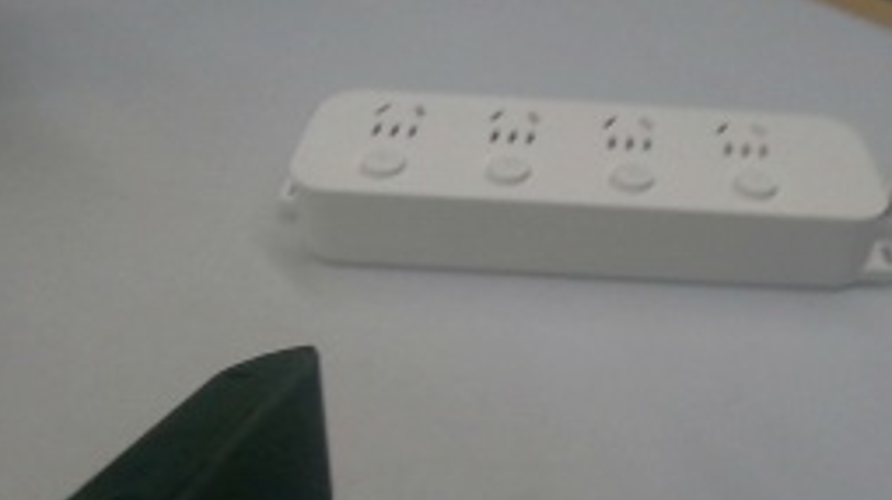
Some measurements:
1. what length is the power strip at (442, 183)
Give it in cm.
Looks like 19.7 centimetres.
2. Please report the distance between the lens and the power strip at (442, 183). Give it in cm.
Somewhere near 24.9 centimetres.
